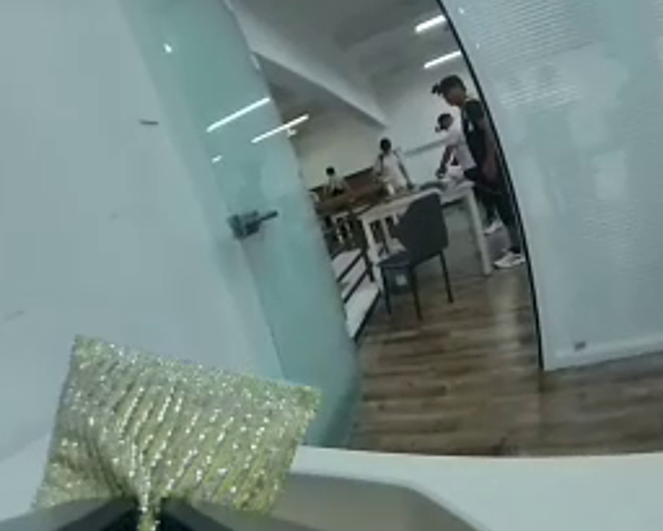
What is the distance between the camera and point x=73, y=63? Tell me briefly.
Measured from the camera, point x=73, y=63 is 87.1 cm away.

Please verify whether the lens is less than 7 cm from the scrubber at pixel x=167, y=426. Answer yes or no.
no

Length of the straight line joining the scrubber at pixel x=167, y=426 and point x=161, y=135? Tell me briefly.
The scrubber at pixel x=167, y=426 and point x=161, y=135 sit about 124.7 cm from each other.

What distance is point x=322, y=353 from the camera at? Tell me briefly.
From the lens, point x=322, y=353 is about 166.0 cm away.

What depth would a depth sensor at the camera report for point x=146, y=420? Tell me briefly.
From the viewpoint of this photo, point x=146, y=420 is 10.2 cm away.

